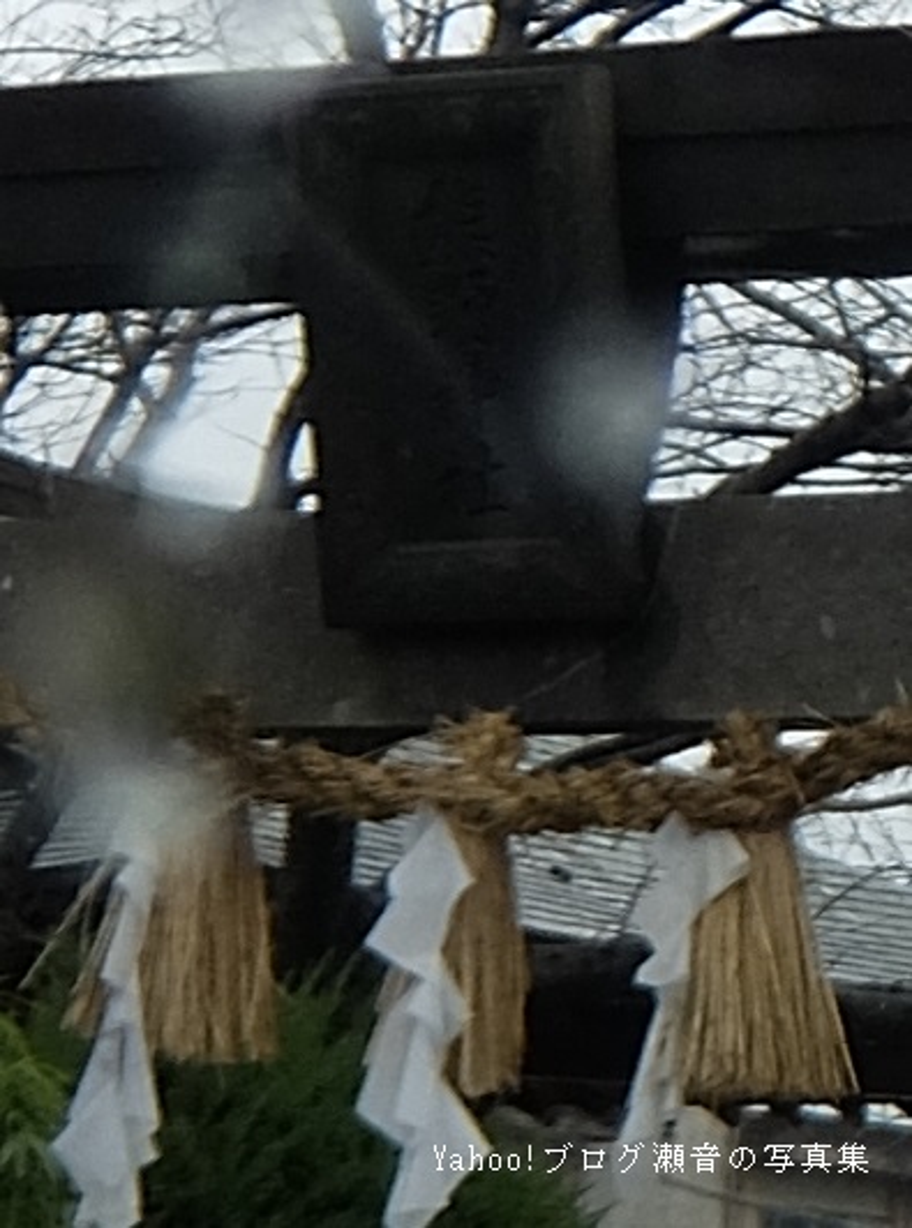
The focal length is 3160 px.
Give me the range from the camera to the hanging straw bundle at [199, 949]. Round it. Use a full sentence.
Seen from the camera, the hanging straw bundle at [199, 949] lies at a depth of 12 feet.
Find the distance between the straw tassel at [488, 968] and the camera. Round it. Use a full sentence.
The estimated depth of the straw tassel at [488, 968] from the camera is 12 feet.
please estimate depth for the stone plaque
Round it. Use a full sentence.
The stone plaque is at a depth of 12 feet.
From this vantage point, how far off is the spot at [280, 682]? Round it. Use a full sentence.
The spot at [280, 682] is at a depth of 12 feet.
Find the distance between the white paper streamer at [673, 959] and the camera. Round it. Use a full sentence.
The white paper streamer at [673, 959] lies at roughly 12 feet from the camera.
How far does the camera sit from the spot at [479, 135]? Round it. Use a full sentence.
The spot at [479, 135] is at a depth of 11 feet.
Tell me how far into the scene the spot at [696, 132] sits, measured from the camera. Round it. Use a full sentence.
The depth of the spot at [696, 132] is 11 feet.
